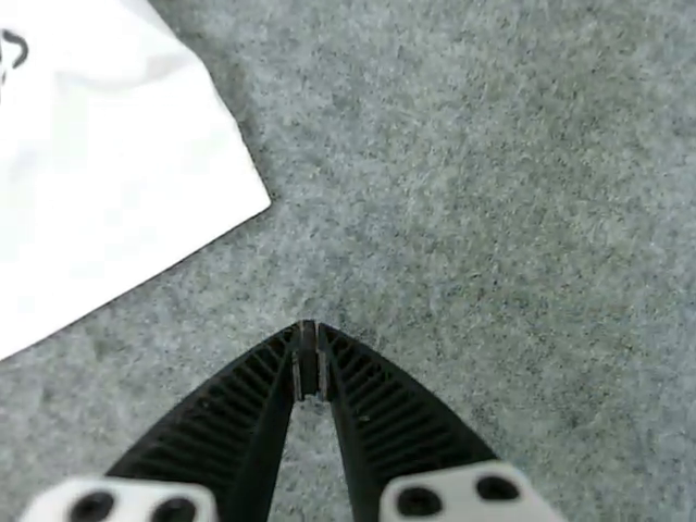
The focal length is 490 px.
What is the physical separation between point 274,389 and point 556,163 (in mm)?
116

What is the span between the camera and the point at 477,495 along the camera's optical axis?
74 millimetres

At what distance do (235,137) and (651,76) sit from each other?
137 millimetres

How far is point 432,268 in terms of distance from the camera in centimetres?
15.5

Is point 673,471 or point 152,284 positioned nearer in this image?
point 152,284

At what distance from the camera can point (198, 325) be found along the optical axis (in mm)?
146

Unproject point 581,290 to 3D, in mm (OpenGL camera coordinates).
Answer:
(81, -12, -162)

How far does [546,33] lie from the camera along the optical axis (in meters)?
0.157

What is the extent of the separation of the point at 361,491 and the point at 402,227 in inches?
3.45

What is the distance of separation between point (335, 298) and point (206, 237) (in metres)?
0.043

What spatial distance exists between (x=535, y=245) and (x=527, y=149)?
0.100 ft

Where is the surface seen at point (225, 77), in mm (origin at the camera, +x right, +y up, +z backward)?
(-32, 51, -144)

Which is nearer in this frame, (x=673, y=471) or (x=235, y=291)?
(x=235, y=291)

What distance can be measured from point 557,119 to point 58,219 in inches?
6.03

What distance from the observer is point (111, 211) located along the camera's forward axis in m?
0.140

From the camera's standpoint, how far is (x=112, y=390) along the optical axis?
0.144 metres

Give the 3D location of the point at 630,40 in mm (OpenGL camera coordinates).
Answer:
(96, 70, -161)

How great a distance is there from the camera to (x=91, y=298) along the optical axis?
14.0cm

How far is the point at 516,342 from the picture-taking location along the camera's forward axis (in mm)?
160

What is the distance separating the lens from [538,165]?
0.520 ft

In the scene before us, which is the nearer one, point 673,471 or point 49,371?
point 49,371
